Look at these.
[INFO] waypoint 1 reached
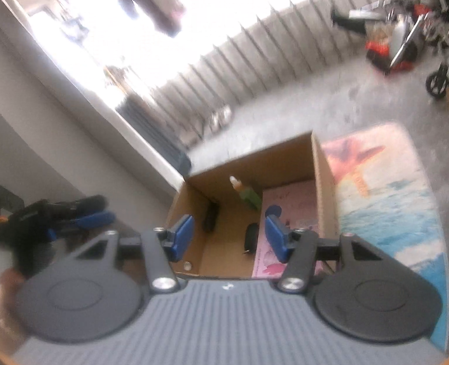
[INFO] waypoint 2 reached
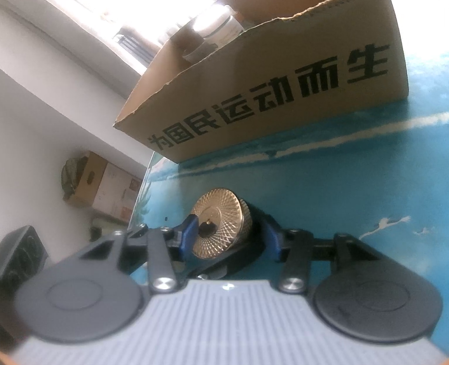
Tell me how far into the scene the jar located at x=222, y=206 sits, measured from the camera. About 13.4 cm.
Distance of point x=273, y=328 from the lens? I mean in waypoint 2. I'd estimate 4.2 cm.
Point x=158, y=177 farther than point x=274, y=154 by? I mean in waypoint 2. Around 14.7 cm, I think.
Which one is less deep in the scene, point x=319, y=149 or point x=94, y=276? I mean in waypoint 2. The closer one is point x=94, y=276.
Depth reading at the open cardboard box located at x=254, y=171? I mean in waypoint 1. Estimated at 44.1 cm.
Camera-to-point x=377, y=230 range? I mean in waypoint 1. About 28.5 cm from the camera.
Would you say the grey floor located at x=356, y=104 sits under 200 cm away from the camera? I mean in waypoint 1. yes
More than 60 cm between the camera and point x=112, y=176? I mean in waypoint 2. yes
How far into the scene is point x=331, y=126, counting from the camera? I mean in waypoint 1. Somewhere near 117.0 cm.
